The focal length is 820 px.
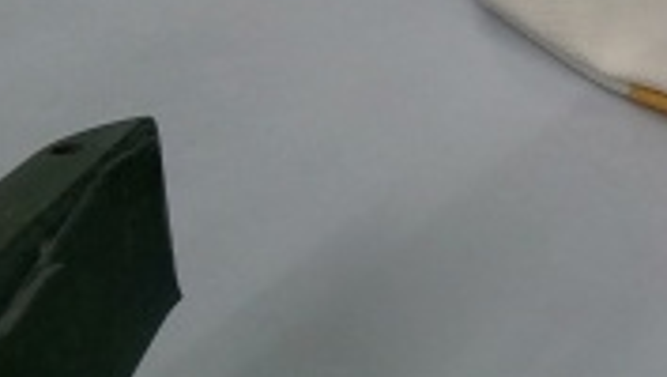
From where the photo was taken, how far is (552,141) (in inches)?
5.87

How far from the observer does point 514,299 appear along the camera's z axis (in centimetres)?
14.2

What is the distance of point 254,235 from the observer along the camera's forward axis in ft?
0.488

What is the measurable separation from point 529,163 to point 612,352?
3.6 cm

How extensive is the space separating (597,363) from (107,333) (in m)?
0.085

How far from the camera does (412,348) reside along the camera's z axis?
141 millimetres

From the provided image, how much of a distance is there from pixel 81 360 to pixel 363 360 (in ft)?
0.221

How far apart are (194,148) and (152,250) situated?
0.058m

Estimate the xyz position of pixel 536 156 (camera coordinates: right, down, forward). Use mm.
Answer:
(38, -6, 148)

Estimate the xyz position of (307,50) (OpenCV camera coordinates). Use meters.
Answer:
(-0.005, -0.027, 0.158)

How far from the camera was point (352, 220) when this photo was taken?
0.148 m

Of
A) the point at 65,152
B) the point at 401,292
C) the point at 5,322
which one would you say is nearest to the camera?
the point at 5,322

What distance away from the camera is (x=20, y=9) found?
0.164 metres

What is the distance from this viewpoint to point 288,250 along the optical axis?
0.148 meters

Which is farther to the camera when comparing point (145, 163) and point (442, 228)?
point (442, 228)

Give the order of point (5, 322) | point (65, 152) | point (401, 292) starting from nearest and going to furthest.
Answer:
point (5, 322) < point (65, 152) < point (401, 292)

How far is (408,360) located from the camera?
141mm

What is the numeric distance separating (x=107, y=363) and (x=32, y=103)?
85mm

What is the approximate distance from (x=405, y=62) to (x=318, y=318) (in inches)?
1.97

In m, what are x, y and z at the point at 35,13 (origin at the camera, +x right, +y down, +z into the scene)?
(-0.056, -0.034, 0.163)

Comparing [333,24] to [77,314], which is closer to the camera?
[77,314]

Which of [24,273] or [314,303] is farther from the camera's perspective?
[314,303]

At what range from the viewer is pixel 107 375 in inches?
3.45
